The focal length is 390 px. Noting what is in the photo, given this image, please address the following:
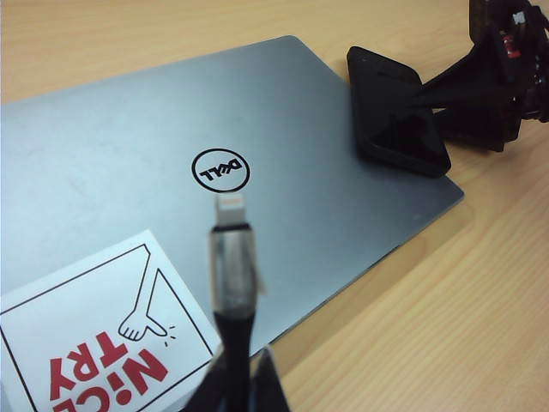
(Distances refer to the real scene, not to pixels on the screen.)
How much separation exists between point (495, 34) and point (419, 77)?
13.9 cm

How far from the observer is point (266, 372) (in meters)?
0.087

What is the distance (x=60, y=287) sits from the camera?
7.95 inches

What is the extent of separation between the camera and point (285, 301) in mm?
226

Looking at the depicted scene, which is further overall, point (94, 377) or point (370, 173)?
point (370, 173)

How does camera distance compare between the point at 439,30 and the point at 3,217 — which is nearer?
the point at 3,217

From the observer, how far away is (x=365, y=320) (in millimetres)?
251

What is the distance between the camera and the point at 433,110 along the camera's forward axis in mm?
381

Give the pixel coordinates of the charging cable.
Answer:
(231, 284)

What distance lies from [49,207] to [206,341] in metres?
0.119

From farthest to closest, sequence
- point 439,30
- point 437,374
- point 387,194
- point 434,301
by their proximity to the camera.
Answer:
point 439,30
point 387,194
point 434,301
point 437,374

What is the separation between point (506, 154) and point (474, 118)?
5.6 cm

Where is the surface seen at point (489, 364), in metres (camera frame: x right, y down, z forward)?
(0.134, 0.102, 0.253)

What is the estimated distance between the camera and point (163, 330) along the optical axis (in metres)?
0.201

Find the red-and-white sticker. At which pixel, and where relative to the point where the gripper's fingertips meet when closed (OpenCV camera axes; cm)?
(95,342), offset (-8.1, 2.8, 9.6)

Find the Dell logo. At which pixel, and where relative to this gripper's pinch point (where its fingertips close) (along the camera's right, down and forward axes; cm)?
(220, 170), offset (-3.4, -6.3, 17.5)

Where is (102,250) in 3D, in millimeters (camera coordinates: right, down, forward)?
(-100, 24, 218)

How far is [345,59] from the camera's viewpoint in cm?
42.3

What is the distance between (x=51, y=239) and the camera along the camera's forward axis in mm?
215

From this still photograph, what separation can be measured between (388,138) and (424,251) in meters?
0.092
